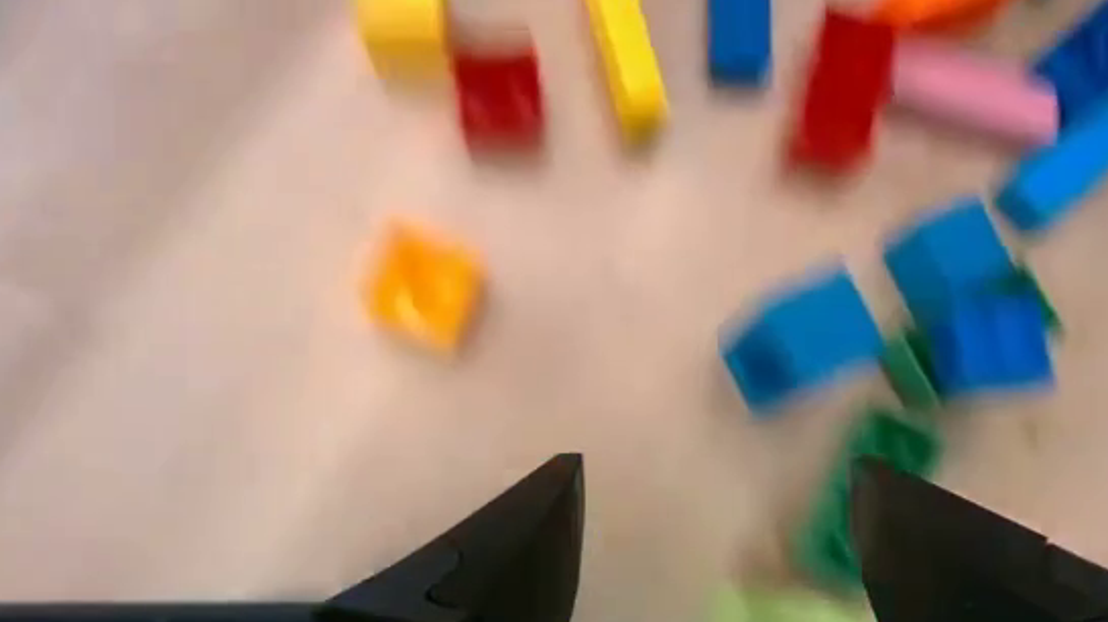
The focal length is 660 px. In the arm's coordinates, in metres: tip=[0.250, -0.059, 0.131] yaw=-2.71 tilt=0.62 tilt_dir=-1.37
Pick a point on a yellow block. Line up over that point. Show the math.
Yellow block: at (623, 39)
Where the gripper would land: (611, 513)
Error right in the picture ≈ -0.001 m
Error up in the picture ≈ 0.173 m
Picture right, in the arm's axes = (cos(yaw), sin(yaw)) = (cos(-2.71), sin(-2.71)) = (-0.908, -0.418)
Picture up, in the arm's axes = (-sin(yaw), cos(yaw)) = (0.418, -0.908)
Move = error right × picture right + error up × picture up = -0.001 × (-0.908, -0.418) + 0.173 × (0.418, -0.908) = (0.073, -0.157) m
Goal = tip + move = (0.250, -0.059) + (0.073, -0.157) = (0.323, -0.216) m
Distance to move = √(0.073² + (-0.157)²) = 0.173 m
Already lined up (within 0.02 m)? 0.173 ≥ 0.02, so no
